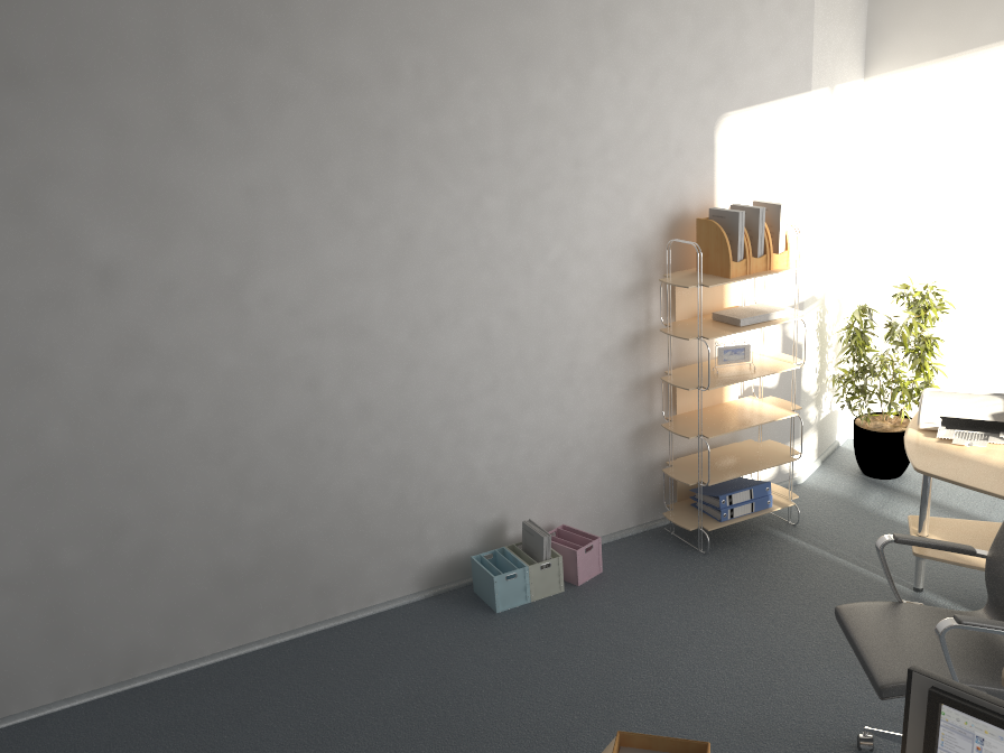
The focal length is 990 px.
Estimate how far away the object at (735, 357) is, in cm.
491.2
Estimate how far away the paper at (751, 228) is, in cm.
476.9
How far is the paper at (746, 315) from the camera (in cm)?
489.0
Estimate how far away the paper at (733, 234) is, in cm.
472.5
